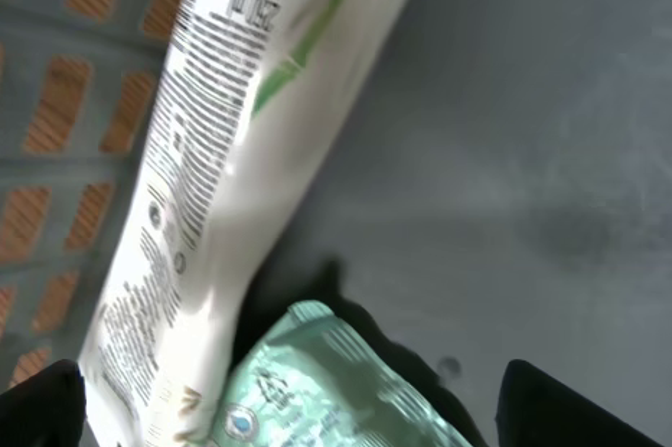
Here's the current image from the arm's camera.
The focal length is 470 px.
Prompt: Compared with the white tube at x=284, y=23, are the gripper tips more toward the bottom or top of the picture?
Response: bottom

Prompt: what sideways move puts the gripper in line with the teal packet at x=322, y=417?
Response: right 1.2 centimeters

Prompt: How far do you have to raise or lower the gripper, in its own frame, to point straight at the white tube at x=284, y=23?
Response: up 6.7 centimeters

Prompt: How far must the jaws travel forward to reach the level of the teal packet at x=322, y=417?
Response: 2.5 centimeters

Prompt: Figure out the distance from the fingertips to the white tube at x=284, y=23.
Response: 7.3 centimeters

